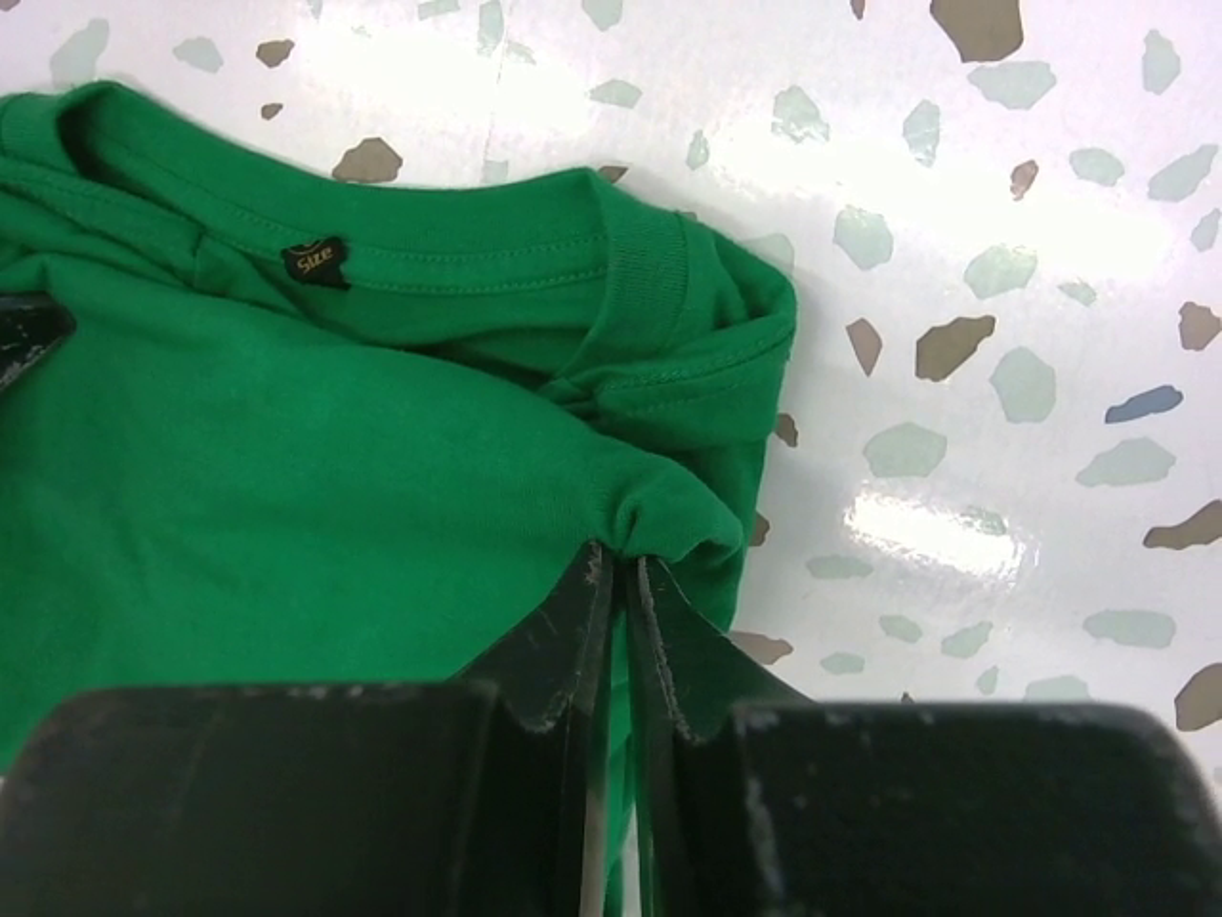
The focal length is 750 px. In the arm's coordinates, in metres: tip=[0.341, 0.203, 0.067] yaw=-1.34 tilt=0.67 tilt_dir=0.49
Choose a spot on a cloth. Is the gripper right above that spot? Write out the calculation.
Cloth: pixel (669, 518)
Going straight down, the gripper lands at: (619, 560)
Offset right in the image ≈ 0.011 m
Offset up in the image ≈ 0.010 m
Image right, in the arm's axes = (cos(yaw), sin(yaw)) = (cos(-1.34), sin(-1.34)) = (0.229, -0.973)
Image up, in the arm's axes = (-sin(yaw), cos(yaw)) = (0.973, 0.229)
Move = offset right * image right + offset up * image up = 0.011 * (0.229, -0.973) + 0.010 * (0.973, 0.229) = (0.012, -0.008) m
New position = tip + move = (0.341, 0.203) + (0.012, -0.008) = (0.353, 0.195) m
Distance to move = sqrt(0.012^2 + (-0.008)^2) = 0.014 m
Lined up (within 0.02 m)? 0.014 < 0.02, so yes
